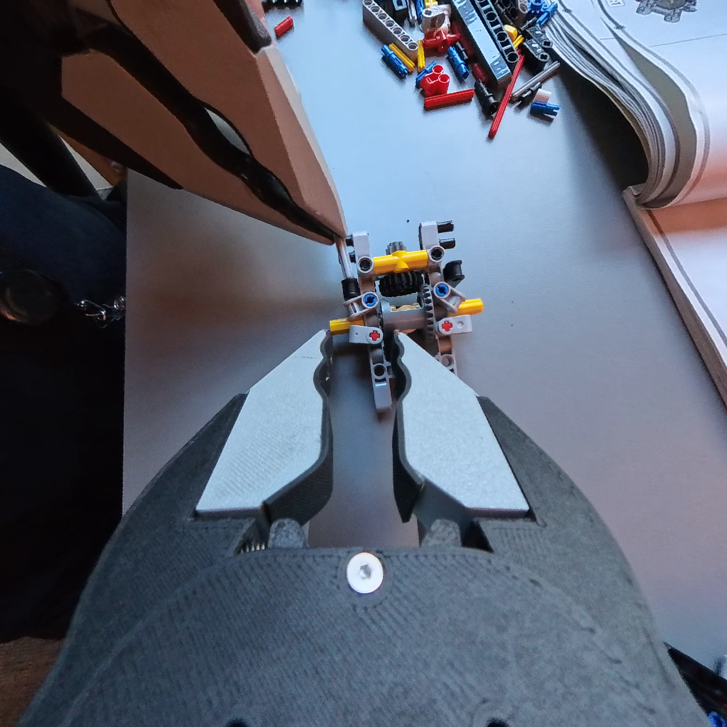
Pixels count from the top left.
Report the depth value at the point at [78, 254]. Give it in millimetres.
~196 millimetres
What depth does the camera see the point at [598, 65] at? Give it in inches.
~7.0 inches
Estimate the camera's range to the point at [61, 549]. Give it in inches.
~7.9 inches
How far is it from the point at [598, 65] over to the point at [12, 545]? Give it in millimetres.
~433 millimetres
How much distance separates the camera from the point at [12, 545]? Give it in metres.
~0.172 metres
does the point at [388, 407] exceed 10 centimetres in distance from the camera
Yes
